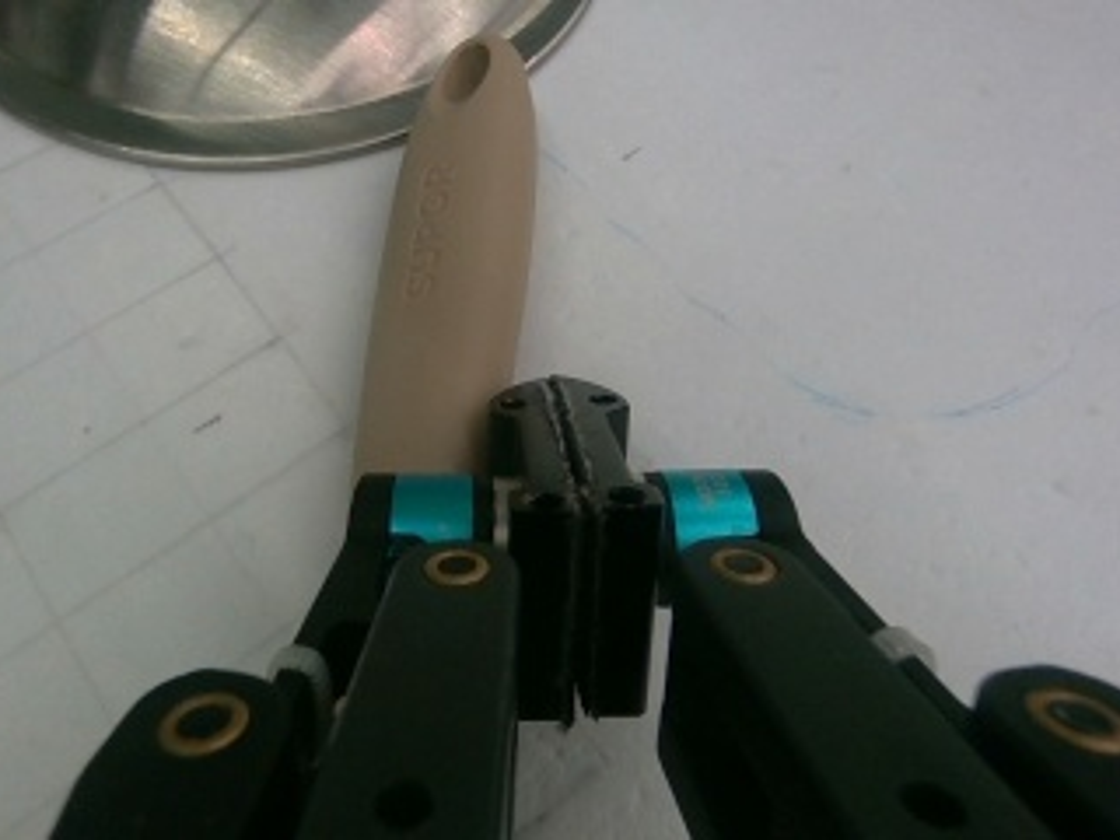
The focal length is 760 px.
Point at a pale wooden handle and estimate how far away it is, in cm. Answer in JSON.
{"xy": [453, 271], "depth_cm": 10.7}
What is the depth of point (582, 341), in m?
0.122
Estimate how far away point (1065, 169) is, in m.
0.140
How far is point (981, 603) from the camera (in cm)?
10.6
